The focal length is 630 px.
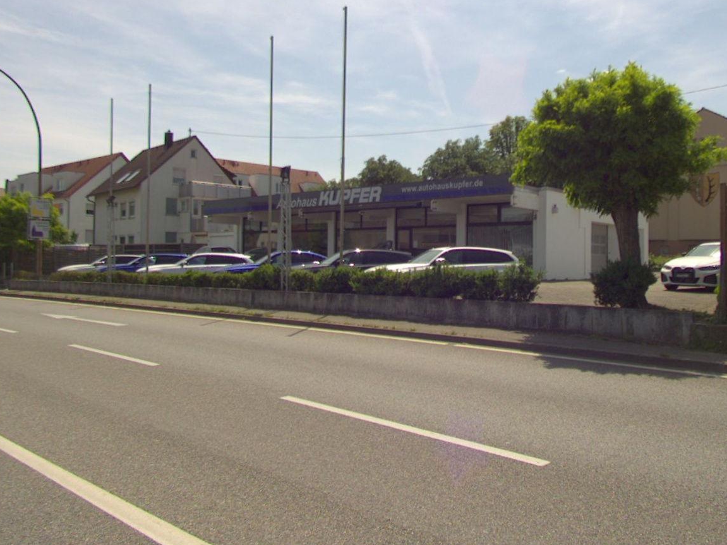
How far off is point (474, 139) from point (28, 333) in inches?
1863

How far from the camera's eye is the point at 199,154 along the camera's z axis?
56.2 metres

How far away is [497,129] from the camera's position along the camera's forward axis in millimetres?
70689

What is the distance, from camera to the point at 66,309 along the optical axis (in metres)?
20.0

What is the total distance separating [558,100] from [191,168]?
49606mm

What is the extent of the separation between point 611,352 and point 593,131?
3294 millimetres

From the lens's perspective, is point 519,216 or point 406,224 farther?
point 406,224

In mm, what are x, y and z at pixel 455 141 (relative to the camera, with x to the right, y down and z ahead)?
(8182, -11231, 54766)

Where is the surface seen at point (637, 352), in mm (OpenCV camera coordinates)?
(3566, 1005, 8020)

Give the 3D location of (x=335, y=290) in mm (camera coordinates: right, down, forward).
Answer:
(-604, 397, 14426)

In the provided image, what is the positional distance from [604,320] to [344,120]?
26.9 ft

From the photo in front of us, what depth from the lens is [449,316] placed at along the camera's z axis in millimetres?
11871

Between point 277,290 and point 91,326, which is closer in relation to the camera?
point 91,326

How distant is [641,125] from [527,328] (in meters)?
3.69

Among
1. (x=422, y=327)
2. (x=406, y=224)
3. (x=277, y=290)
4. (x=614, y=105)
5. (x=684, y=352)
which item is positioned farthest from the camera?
(x=406, y=224)

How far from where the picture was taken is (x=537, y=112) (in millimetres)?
10576

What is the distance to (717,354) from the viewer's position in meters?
7.84

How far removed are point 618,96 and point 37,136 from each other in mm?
26454

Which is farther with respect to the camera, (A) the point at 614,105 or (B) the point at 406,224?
(B) the point at 406,224

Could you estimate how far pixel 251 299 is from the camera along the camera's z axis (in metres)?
16.7

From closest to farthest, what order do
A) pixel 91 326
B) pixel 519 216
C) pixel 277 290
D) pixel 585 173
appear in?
pixel 585 173, pixel 91 326, pixel 277 290, pixel 519 216

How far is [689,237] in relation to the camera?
5063cm

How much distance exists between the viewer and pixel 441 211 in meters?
25.7
